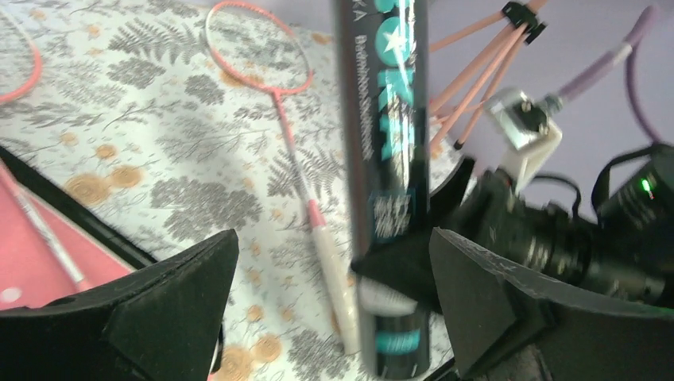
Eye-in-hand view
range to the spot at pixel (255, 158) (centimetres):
49.3
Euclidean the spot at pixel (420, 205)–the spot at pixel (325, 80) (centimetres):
51.1
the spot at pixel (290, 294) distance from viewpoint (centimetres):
41.1
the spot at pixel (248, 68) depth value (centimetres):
58.8
